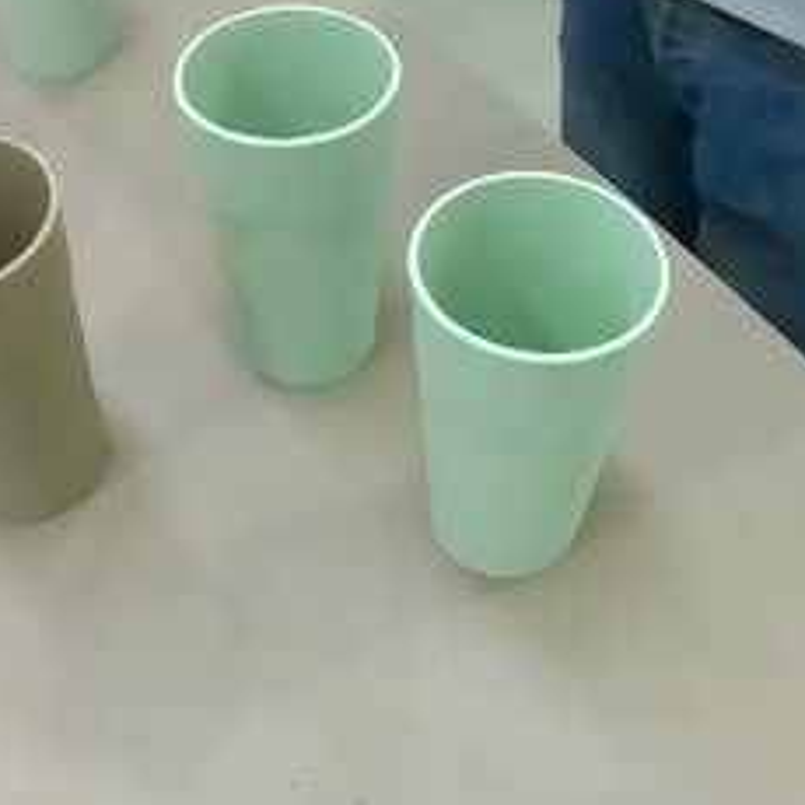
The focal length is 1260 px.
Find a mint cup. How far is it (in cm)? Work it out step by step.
Location: (540, 278)
Endpoints: (418, 374), (631, 374)
Span in the image = 631 - 418 = 213 px
Real span: about 7.4 cm
Depth = focal length * real span / span in the image = 1260 * 7.4 / 213 = 43.8 cm
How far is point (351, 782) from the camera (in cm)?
48.1
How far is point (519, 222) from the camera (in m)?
0.448
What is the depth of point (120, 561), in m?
0.535
